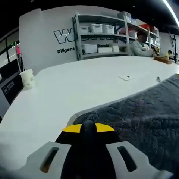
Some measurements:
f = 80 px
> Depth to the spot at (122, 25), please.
The depth at the spot at (122, 25) is 2114 mm.
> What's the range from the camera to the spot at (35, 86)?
The depth of the spot at (35, 86) is 306 mm.
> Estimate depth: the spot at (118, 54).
The distance from the camera to the spot at (118, 54) is 2476 mm.
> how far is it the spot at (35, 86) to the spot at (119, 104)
A string stretched from the spot at (35, 86) to the spot at (119, 104) would measure 347 mm.
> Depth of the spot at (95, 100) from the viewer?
In this image, the depth of the spot at (95, 100) is roughly 189 mm.
